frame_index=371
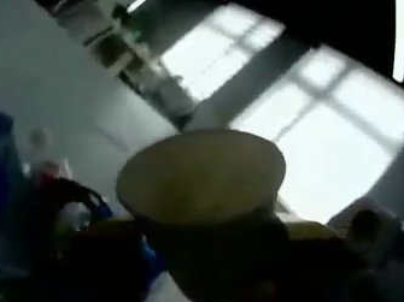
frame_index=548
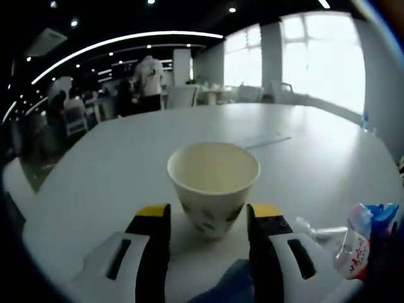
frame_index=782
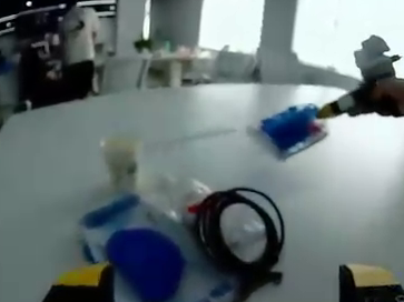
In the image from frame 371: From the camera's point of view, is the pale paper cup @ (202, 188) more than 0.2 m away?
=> no
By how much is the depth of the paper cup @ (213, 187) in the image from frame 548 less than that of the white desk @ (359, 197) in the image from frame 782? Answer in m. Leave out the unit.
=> 0.24
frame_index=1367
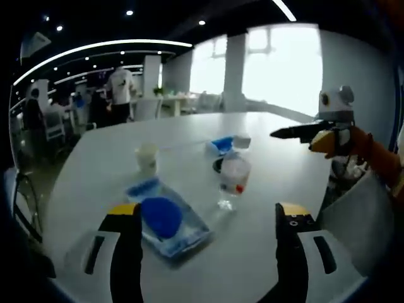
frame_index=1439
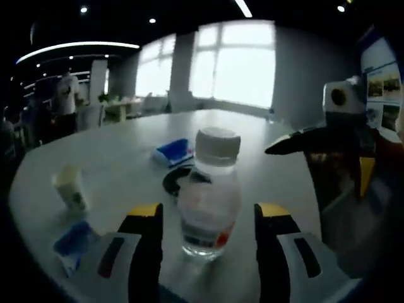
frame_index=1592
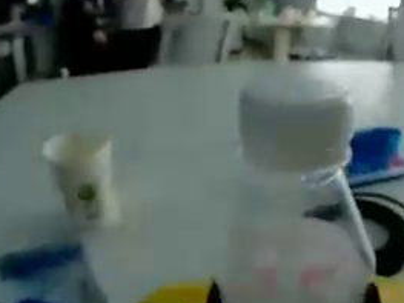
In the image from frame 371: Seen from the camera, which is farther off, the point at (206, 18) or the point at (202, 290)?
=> point at (206, 18)
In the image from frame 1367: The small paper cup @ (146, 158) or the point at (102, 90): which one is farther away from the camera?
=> point at (102, 90)
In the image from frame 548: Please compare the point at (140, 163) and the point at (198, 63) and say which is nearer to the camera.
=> point at (140, 163)
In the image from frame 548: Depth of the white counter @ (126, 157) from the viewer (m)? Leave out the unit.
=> 0.26
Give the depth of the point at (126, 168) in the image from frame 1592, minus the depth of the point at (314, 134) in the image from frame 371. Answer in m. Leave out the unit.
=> -2.11
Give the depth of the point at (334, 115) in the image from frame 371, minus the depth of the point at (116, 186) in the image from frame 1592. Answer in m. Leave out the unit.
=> 2.11
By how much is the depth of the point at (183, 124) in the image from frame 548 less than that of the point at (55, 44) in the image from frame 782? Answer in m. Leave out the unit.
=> 1.63
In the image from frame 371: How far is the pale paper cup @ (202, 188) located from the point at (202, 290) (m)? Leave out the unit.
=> 0.05
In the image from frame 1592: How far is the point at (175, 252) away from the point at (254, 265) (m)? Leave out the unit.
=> 0.20
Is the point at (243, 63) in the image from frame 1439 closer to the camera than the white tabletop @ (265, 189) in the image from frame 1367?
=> no
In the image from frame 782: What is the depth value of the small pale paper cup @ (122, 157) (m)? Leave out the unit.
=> 0.34
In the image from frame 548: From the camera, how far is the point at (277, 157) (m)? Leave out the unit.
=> 0.25
